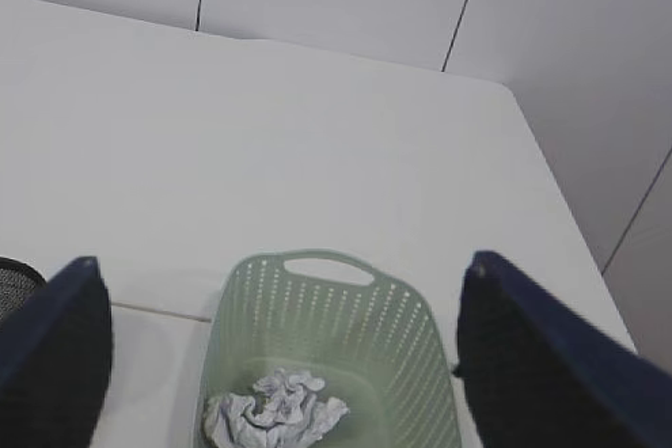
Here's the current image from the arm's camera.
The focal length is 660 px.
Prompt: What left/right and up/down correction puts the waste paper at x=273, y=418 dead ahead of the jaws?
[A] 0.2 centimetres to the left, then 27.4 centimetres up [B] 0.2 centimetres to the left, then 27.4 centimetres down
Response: [B]

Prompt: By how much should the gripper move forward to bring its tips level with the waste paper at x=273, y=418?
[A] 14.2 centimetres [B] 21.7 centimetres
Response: [B]

